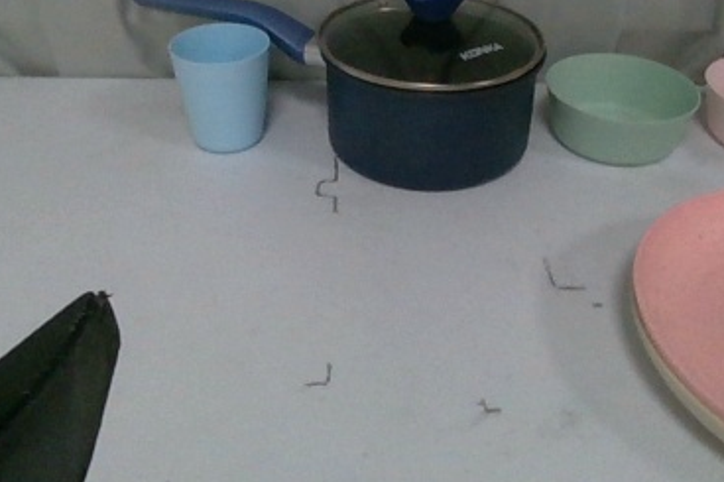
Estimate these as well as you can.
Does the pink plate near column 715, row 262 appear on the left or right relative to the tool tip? right
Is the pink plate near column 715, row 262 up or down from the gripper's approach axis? down
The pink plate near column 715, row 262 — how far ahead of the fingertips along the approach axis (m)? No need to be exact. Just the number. 0.30
